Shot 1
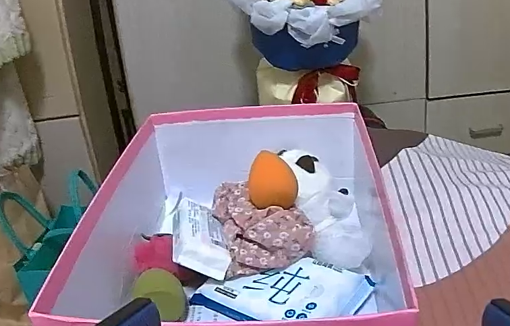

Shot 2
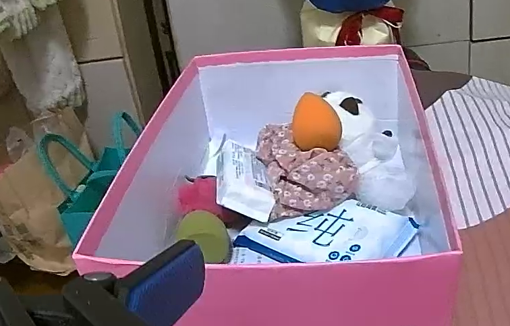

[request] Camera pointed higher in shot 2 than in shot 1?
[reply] No
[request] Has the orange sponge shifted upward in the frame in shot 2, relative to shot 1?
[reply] Yes
